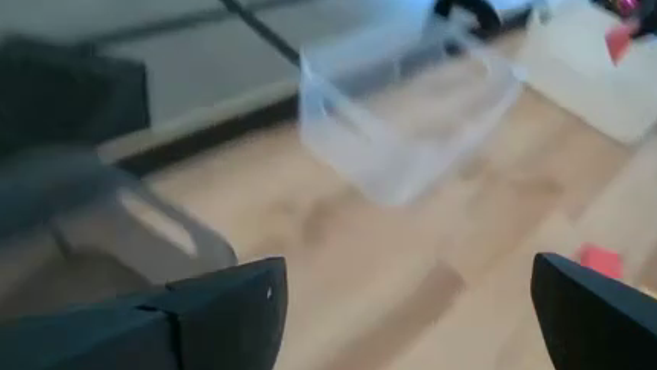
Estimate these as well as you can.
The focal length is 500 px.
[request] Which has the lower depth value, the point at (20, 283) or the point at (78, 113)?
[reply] point at (20, 283)
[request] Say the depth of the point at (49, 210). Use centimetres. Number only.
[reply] 32.3
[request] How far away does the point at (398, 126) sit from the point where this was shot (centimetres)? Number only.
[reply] 50.5
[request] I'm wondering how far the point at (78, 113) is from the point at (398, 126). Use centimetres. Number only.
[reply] 55.9
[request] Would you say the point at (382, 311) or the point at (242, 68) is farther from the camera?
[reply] point at (242, 68)
